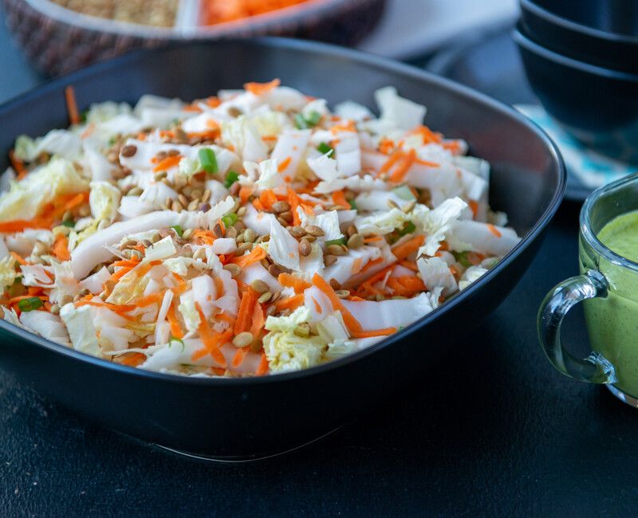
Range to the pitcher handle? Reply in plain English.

I'd estimate 585 millimeters.

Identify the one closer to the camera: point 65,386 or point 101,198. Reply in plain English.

Point 65,386 is in front.

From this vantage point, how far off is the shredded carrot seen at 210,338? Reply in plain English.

Close to 571 millimeters.

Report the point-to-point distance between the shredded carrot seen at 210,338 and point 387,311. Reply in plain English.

Close to 90 millimeters.

